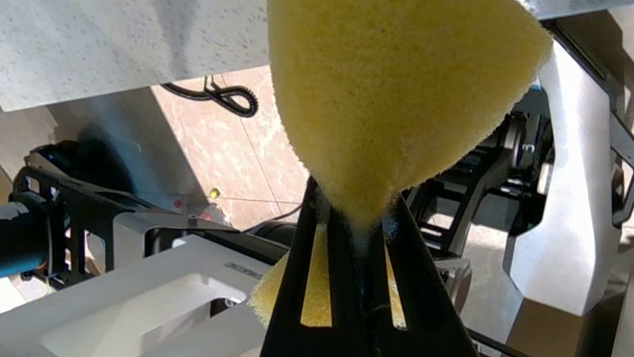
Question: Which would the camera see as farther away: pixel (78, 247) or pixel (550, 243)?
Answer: pixel (550, 243)

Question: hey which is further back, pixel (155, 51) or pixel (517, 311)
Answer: pixel (517, 311)

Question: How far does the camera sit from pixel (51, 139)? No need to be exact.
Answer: 254 cm

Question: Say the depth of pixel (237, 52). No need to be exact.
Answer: 28 cm

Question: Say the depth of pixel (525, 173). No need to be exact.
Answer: 102 cm

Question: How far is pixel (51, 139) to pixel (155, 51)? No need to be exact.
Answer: 258 cm

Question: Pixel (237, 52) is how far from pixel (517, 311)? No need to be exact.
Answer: 111 cm

